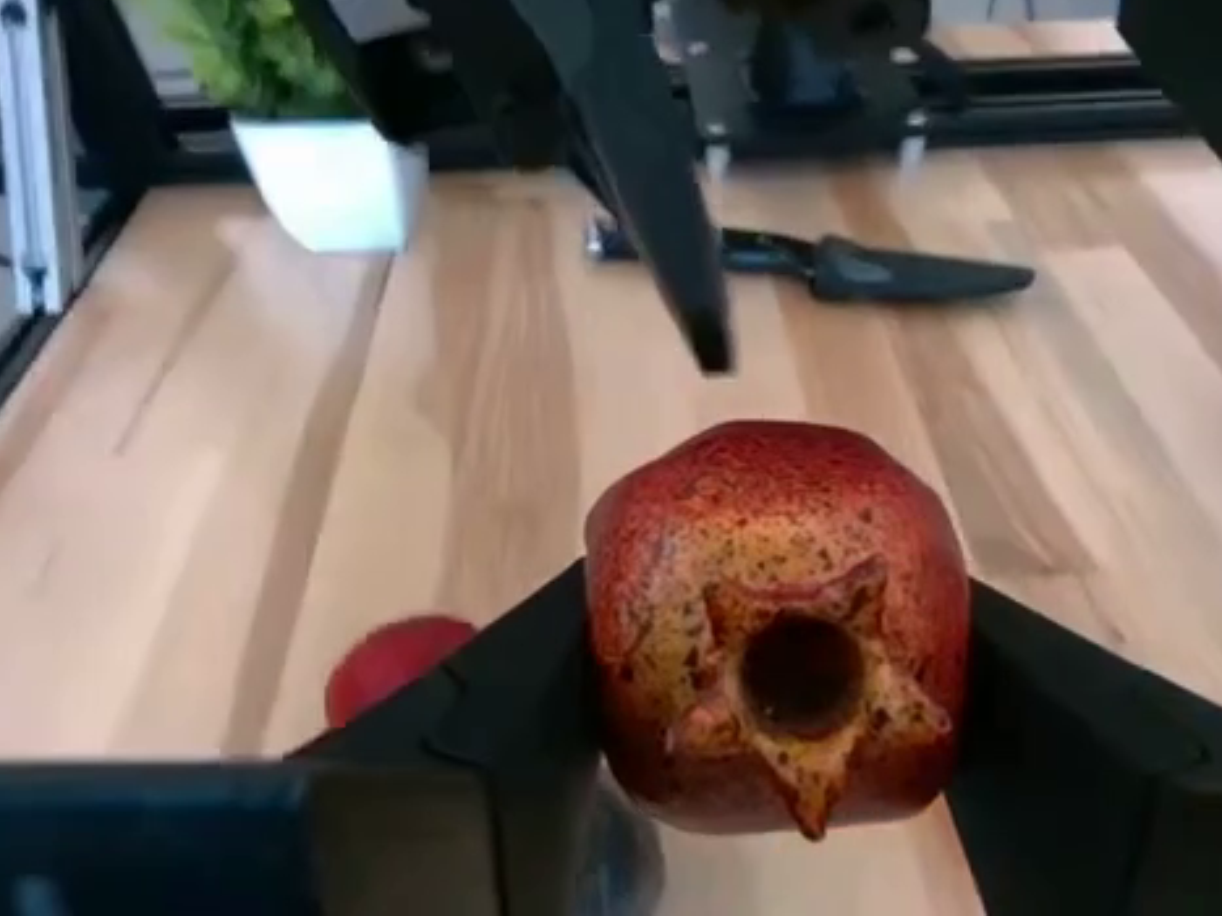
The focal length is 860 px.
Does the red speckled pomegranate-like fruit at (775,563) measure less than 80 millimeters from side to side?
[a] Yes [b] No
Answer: [a] Yes
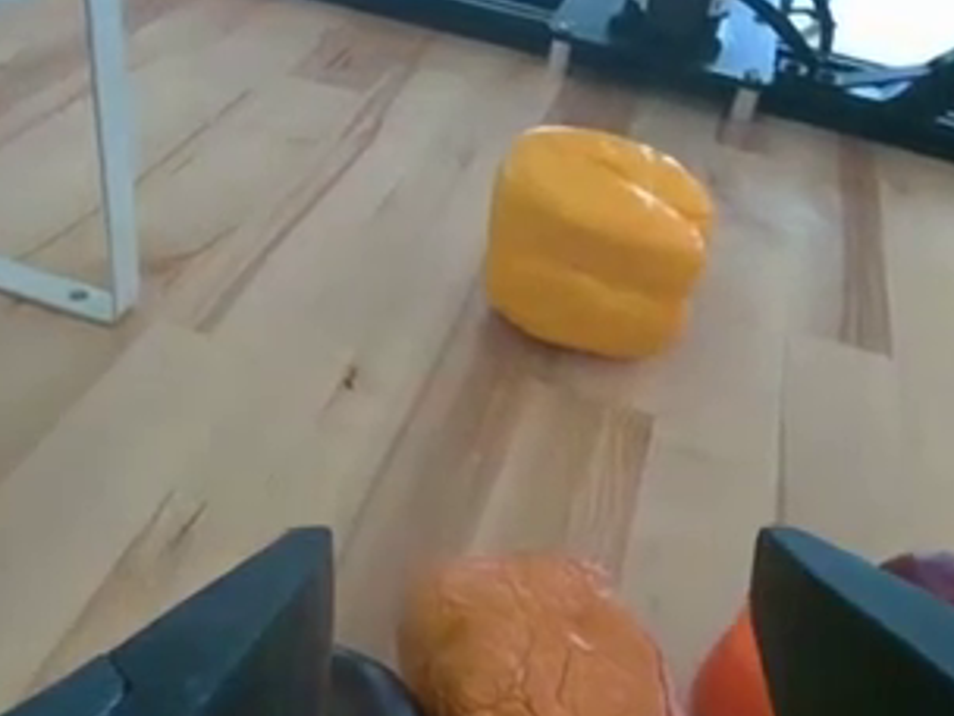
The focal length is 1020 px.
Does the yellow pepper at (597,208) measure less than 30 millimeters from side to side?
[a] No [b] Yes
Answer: [a] No
